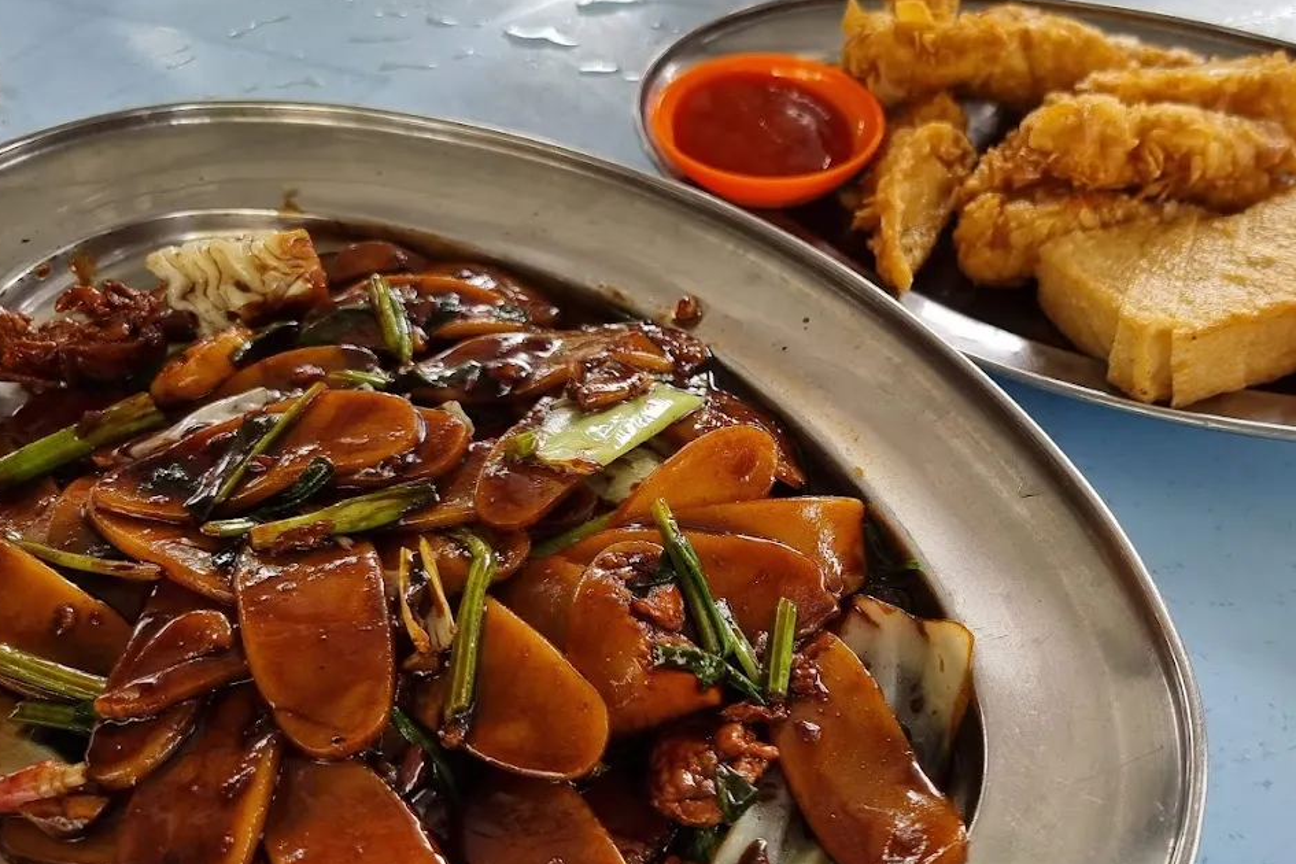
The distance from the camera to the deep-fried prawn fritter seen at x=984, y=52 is 473mm.
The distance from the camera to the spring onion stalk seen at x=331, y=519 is 321mm.
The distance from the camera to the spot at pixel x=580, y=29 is 560mm.
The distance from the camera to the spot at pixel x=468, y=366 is 360mm.
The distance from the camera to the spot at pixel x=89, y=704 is 301mm.
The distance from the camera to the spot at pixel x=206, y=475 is 334mm.
